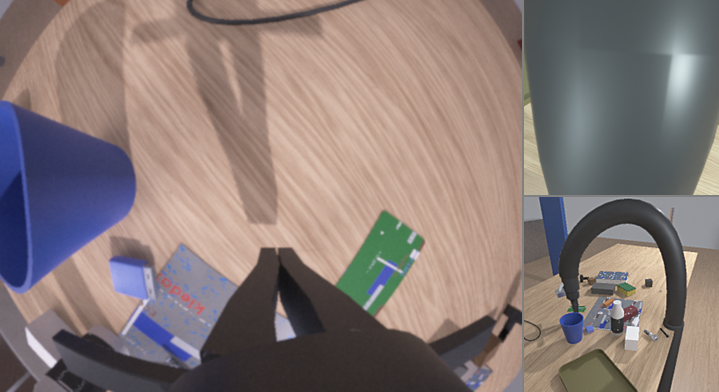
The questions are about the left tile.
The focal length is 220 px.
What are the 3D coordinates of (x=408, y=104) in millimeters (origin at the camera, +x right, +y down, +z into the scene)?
(108, -68, 127)

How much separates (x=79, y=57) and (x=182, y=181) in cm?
16.7

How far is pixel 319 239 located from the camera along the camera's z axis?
13.8 cm

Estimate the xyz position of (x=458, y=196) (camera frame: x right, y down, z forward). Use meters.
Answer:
(0.169, 0.001, 0.133)

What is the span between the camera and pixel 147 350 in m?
0.15

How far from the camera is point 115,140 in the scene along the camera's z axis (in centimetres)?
13.3

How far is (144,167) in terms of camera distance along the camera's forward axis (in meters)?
0.14

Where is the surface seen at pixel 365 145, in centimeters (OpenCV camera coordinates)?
(6.9, -3.4, 13.1)

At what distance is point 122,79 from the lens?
0.418 feet

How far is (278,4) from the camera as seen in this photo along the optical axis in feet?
0.39

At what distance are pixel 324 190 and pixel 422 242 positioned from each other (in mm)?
95

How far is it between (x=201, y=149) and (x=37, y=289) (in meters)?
0.28

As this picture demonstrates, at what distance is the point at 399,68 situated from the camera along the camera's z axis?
4.86 inches

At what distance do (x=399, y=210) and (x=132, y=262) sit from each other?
0.638ft

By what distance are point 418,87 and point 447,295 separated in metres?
0.19

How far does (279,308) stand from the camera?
14.5 cm

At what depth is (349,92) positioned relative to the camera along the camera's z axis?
12.7cm
